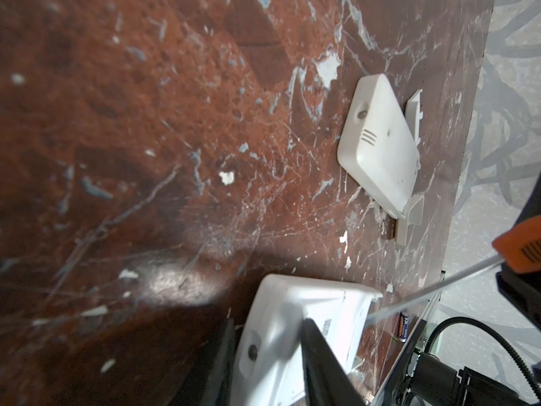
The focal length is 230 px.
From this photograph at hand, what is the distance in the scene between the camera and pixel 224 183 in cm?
8.4

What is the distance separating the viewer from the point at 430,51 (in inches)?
8.91

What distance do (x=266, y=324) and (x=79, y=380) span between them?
0.06 metres

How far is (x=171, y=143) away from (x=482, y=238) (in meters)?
0.72

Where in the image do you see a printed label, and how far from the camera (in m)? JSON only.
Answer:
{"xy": [326, 323], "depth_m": 0.110}

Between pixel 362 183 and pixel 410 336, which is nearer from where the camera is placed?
pixel 362 183

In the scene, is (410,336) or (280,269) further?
(410,336)

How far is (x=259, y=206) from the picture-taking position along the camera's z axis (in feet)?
0.32

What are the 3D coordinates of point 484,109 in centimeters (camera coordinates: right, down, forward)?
(47.9, -19.5, 51.6)

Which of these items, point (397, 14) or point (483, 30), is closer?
point (397, 14)

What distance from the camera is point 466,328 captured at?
595 millimetres

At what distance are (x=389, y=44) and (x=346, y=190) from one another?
0.334 feet

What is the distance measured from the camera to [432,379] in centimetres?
35.9

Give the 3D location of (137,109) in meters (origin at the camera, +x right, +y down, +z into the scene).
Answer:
(-0.036, -0.023, 0.060)

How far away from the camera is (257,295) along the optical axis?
95 millimetres

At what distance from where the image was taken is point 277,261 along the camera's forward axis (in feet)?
0.37

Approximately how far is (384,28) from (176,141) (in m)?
0.16

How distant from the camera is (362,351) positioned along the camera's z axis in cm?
23.0
